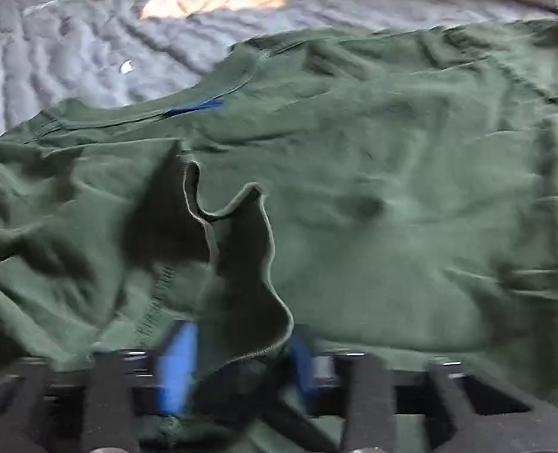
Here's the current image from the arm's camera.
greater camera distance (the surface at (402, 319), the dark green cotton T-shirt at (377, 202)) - the dark green cotton T-shirt at (377, 202)
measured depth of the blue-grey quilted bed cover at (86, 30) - 19 inches
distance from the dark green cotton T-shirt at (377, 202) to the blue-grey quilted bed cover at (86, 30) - 18 inches
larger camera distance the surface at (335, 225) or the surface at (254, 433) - the surface at (335, 225)
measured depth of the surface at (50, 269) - 7 inches
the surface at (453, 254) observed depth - 8 inches
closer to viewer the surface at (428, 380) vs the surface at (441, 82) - the surface at (428, 380)
